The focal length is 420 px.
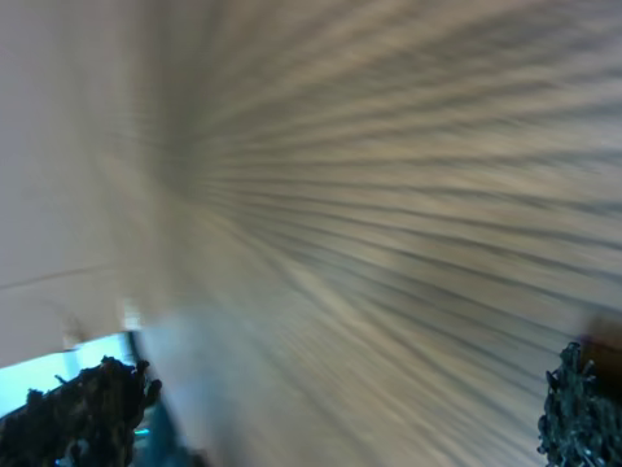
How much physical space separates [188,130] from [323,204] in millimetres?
165

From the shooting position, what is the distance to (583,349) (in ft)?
0.302

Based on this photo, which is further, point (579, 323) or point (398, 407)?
point (398, 407)

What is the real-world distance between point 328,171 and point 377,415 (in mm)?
102

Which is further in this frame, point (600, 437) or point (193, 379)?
point (193, 379)

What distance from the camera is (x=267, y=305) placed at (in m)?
0.247

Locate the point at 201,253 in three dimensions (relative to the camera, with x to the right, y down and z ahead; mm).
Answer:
(-84, 16, 336)

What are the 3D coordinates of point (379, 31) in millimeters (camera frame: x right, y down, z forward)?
(21, -61, 125)

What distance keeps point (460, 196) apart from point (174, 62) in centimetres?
24.9

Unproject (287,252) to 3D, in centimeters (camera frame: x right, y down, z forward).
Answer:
(-1.1, 0.9, 21.0)

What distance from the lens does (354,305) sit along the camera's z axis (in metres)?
0.170

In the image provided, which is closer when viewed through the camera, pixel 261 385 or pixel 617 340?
pixel 617 340

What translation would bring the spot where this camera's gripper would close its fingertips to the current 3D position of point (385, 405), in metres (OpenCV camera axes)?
(0.022, 0.035, 0.072)

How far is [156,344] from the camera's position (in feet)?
2.127

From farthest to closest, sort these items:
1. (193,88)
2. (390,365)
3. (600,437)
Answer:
(193,88) → (390,365) → (600,437)

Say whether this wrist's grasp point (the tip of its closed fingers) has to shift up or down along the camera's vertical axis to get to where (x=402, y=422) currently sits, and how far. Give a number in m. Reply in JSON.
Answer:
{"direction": "down", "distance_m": 0.039}

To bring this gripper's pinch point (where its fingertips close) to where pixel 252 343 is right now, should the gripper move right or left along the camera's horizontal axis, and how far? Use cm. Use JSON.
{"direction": "left", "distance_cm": 4.7}

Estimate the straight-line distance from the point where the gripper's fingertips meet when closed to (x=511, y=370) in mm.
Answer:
49

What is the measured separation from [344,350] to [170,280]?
0.316 m

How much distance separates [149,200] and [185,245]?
0.372 feet

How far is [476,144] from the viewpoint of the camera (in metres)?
0.105

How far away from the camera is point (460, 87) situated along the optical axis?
0.345 ft

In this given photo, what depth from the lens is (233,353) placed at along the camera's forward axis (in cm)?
32.5

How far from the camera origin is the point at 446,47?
0.348ft

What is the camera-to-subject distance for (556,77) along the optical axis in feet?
0.276

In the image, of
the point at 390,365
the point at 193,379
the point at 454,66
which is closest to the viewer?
the point at 454,66
